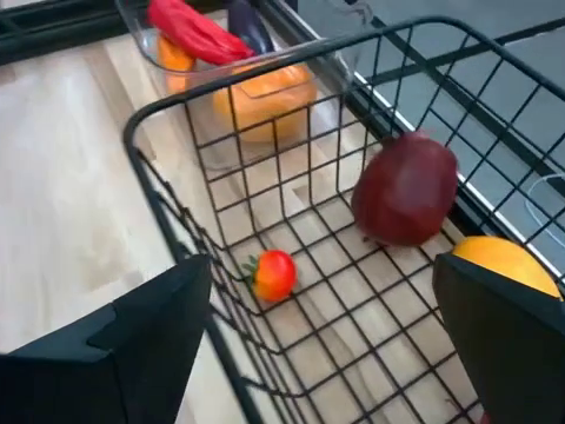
1. What width must the gripper clear to close on the dark red fruit at pixel <406, 187>?
about 2.5 in
2. Across, is the small tomato at pixel <273, 273> bigger than 0.58 in? (yes/no)
yes
